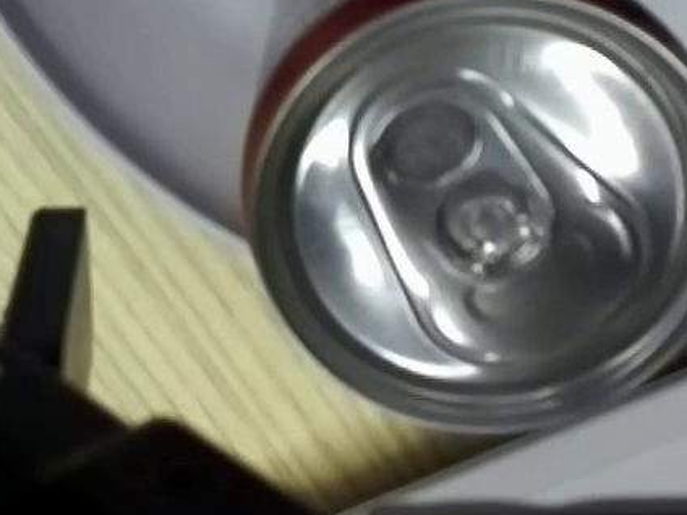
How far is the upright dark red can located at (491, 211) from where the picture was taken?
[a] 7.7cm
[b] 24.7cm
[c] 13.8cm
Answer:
[c]
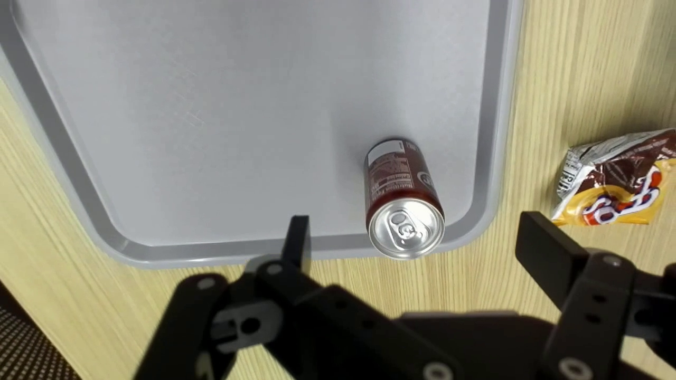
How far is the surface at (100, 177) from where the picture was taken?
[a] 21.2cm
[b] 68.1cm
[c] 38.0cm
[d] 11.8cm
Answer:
[c]
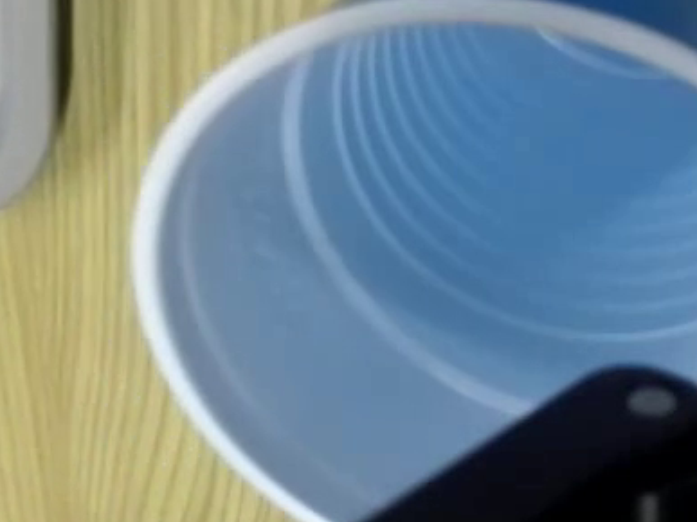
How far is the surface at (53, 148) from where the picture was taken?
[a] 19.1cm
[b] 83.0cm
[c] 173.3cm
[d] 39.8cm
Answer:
[d]
